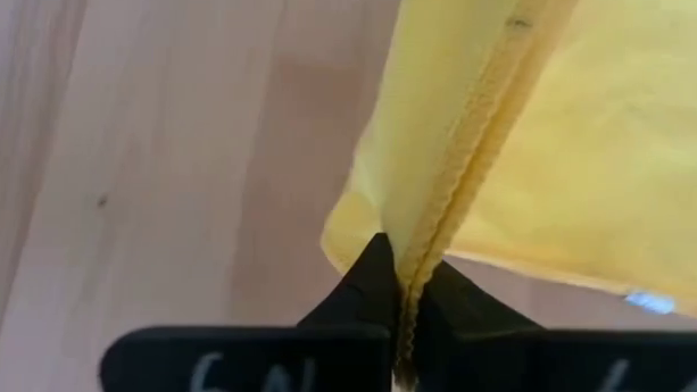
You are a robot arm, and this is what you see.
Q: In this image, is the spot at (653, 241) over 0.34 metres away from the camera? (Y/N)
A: N
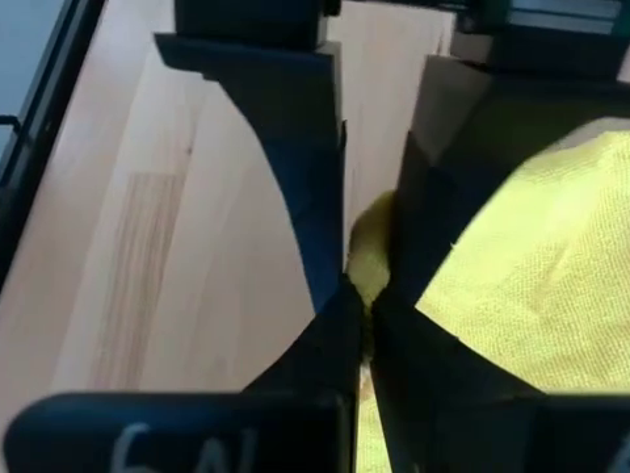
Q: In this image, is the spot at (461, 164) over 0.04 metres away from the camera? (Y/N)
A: Y
